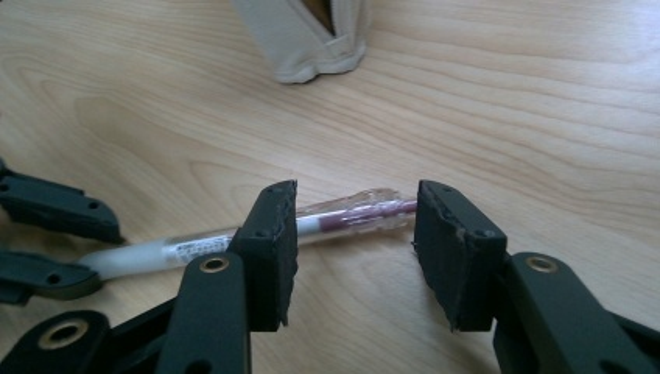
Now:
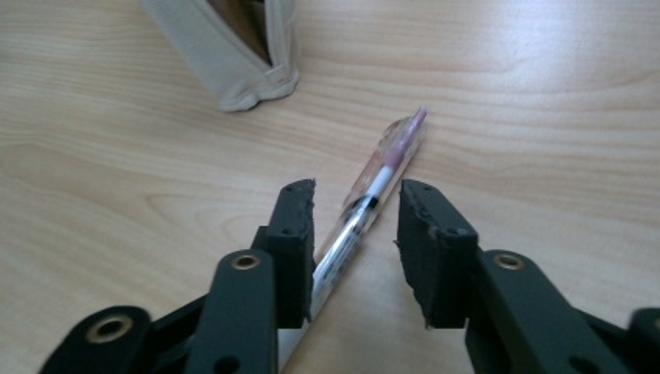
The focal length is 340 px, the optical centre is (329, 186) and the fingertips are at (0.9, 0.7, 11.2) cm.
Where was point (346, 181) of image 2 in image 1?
[396, 175]
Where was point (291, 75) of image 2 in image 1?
[356, 49]
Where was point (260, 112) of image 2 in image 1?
[317, 87]
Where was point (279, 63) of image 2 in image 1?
[342, 33]
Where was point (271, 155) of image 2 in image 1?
[320, 134]
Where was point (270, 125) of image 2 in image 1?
[324, 102]
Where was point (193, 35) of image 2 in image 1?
out of view
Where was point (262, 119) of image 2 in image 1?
[317, 94]
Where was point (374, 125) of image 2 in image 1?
[442, 114]
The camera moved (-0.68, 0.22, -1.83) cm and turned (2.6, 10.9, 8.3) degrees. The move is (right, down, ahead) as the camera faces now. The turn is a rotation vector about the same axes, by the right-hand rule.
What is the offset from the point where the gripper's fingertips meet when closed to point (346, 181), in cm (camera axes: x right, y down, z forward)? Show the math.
In image 1: (396, 175)
Lens distortion: small
With the camera's turn undone = (396, 175) rotated by (-2.6, -10.9, -8.3) degrees = (330, 186)
Parallax in x = 330 - 346 = -16 px
Pixels from centre = 330 - 329 = 1 px
Depth = (focal length * move right - pixels from centre * move ahead) / parallax = (340 * (-0.68) - 1 * (-1.83)) / (-16) = (-231.2 - (-1.83)) / (-16) = -229.37 / (-16) = 14.3 cm
Right of the camera = (x - centre x) * depth / focal length = (346 - 329) * 14.3 / 340 = 0.7 cm
Down from the camera = (y - centre y) * depth / focal length = (181 - 186) * 14.3 / 340 = -0.2 cm
From the fingertips = (right, down, depth) - fingertips = (0.7, -0.2, 14.3) - (0.9, 0.7, 11.2) = (-0.2, -0.9, 3.1) cm
Is that point where the fingertips would close? no
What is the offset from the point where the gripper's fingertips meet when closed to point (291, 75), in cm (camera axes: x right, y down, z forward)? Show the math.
In image 1: (356, 49)
Lens distortion: small
With the camera's turn undone = (356, 49) rotated by (-2.6, -10.9, -8.3) degrees = (273, 68)
Parallax in x = 273 - 291 = -18 px
Pixels from centre = 273 - 329 = -56 px
Depth = (focal length * move right - pixels from centre * move ahead) / parallax = (340 * (-0.68) - (-56) * (-1.83)) / (-18) = (-231.2 - 102.48) / (-18) = -333.68 / (-18) = 18.5 cm
Right of the camera = (x - centre x) * depth / focal length = (291 - 329) * 18.5 / 340 = -2.1 cm
Down from the camera = (y - centre y) * depth / focal length = (75 - 186) * 18.5 / 340 = -6.0 cm
From the fingertips = (right, down, depth) - fingertips = (-2.1, -6.0, 18.5) - (0.9, 0.7, 11.2) = (-3.0, -6.7, 7.3) cm
Is that point where the fingertips would close? no
